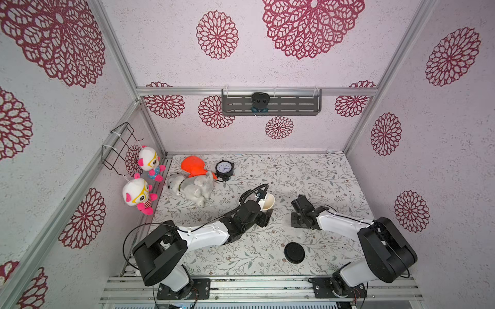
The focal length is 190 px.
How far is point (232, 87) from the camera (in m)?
0.934
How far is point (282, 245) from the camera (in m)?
0.868
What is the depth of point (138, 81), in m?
0.923
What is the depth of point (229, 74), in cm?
90.1
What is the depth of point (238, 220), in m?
0.660
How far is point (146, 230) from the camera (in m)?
0.932
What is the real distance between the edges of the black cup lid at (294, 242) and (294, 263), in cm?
9.1
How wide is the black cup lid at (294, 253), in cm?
9.5
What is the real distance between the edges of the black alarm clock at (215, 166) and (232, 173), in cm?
11.2
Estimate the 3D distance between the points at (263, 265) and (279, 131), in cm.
75.1
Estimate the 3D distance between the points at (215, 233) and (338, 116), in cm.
94.1
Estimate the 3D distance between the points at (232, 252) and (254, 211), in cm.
31.8
